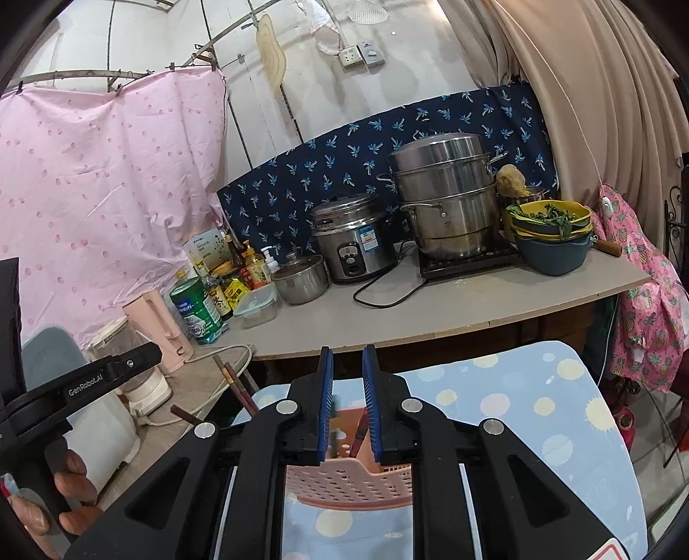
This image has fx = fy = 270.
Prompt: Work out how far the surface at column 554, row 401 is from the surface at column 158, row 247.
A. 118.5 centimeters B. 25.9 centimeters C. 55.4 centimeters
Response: A

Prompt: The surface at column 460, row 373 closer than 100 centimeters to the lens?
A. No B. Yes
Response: B

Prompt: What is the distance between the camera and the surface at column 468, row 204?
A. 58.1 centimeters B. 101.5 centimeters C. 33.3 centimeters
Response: A

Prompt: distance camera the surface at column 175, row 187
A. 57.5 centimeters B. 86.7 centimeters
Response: B

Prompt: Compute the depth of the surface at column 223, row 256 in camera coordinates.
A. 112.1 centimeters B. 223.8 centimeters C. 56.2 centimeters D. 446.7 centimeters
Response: A

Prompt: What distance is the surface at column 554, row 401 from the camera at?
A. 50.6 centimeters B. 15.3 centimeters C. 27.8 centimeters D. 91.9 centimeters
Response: C

